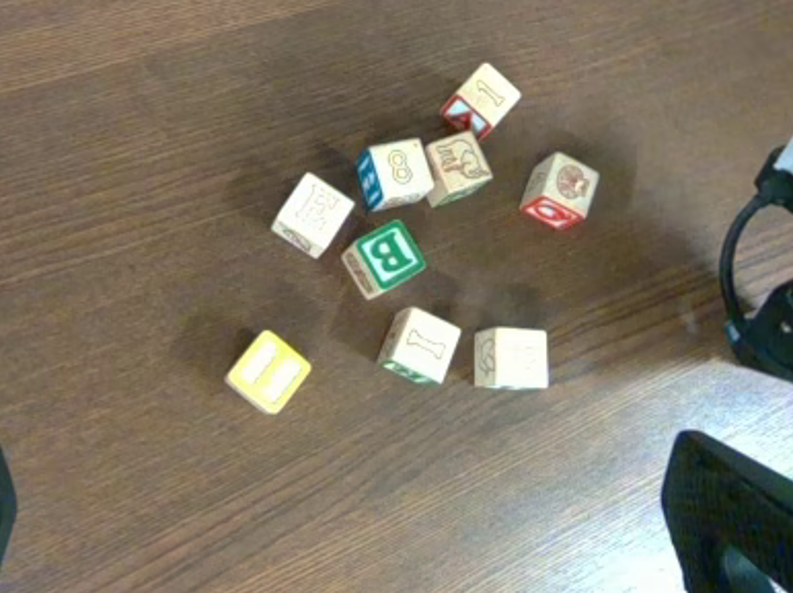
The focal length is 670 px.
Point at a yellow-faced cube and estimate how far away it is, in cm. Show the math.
Position in the image: (270, 370)
Opposite edges: (248, 398), (289, 347)
Apparent span = sqrt((289 - 248)**2 + (398 - 347)**2) = 65 px
Real span ~ 3.1 cm
Depth = focal length * real span / apparent span = 670 * 3.1 / 65 = 32.0 cm
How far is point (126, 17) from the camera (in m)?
0.385
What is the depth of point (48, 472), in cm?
31.7
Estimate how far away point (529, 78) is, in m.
0.437
